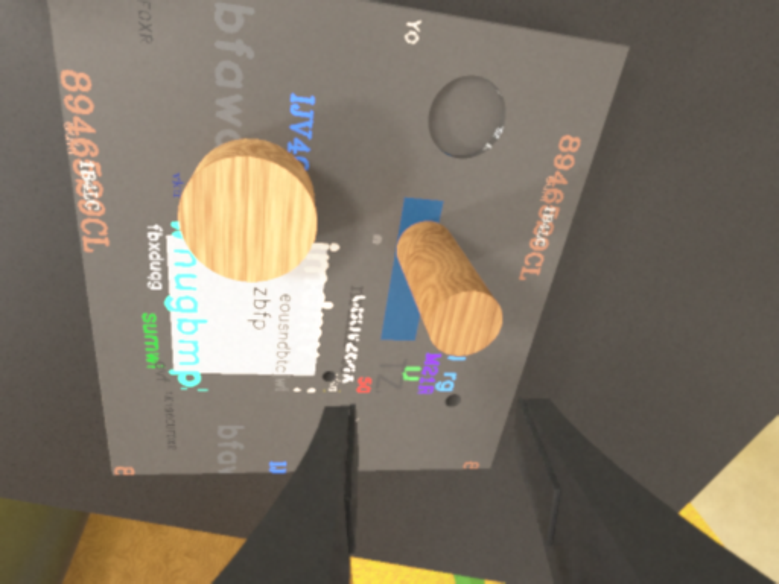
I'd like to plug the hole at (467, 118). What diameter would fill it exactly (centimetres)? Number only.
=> 2
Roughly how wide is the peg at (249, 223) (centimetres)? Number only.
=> 3
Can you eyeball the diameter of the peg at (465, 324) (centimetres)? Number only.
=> 2
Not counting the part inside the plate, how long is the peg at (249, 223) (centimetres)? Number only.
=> 2
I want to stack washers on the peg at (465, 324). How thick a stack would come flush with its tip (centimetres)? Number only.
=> 5
